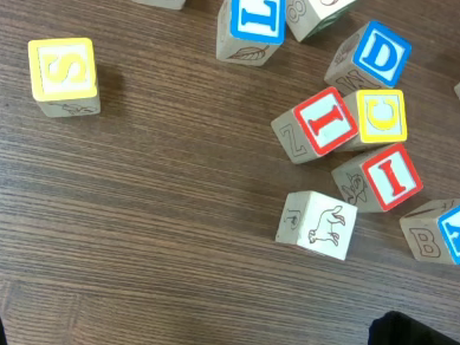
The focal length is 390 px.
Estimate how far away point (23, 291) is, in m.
0.200
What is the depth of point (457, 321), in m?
0.245
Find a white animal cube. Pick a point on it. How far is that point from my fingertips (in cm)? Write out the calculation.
Where the fingertips would meet: at (190, 332), depth ~ 9.5 cm
White animal cube: at (318, 225), depth ~ 20.0 cm
Ahead = object depth - fingertip depth = 20.0 - 9.5 = 10.5 cm
Right of the fingertips ~ 6.6 cm
Down from the fingertips ~ -1.9 cm
Straight-line distance = sqrt(ahead**2 + right**2 + down**2) = sqrt(10.5**2 + 6.6**2 + (-1.9)**2) = 12.5 cm
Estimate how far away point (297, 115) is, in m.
0.201
